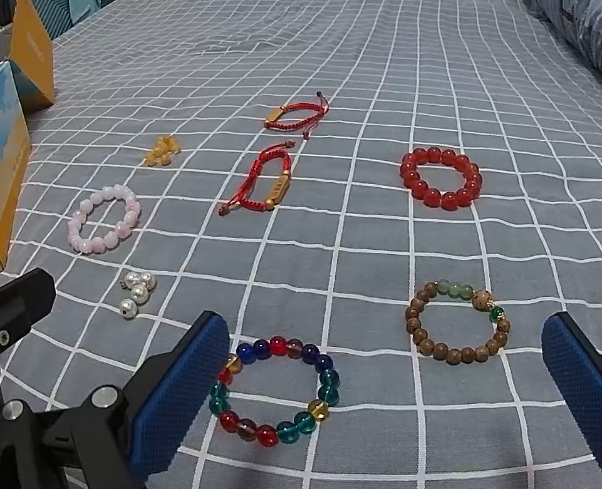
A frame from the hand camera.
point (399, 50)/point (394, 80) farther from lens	point (399, 50)
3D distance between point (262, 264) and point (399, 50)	0.57 m
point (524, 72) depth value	0.55 m
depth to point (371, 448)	0.16 m
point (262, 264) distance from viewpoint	0.25 m
